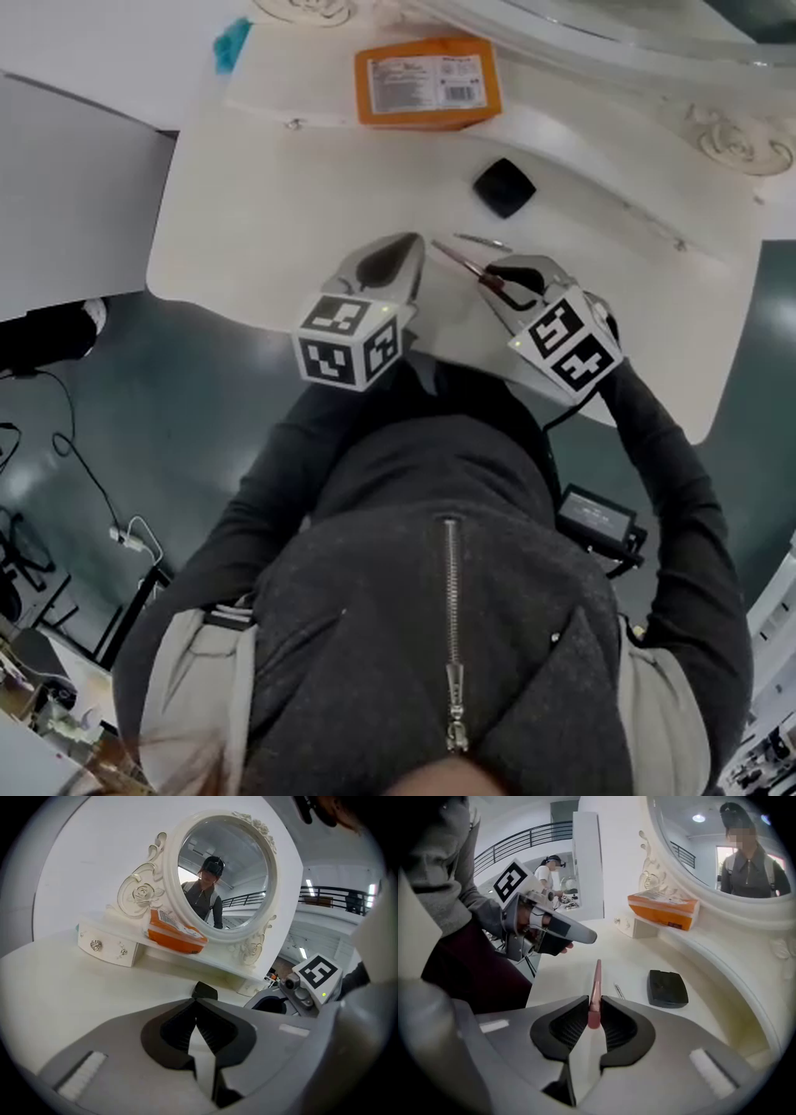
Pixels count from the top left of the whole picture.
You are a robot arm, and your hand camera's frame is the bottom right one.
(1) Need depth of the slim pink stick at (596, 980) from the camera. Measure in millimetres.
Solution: About 140 mm.
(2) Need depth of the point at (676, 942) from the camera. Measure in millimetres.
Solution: I'd estimate 236 mm.
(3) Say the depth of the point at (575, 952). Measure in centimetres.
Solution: Approximately 26.7 cm.
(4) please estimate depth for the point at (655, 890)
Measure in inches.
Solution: Around 10.2 in.
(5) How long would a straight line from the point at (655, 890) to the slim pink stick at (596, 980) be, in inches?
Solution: roughly 13.9 in
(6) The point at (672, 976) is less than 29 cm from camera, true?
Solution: Yep.
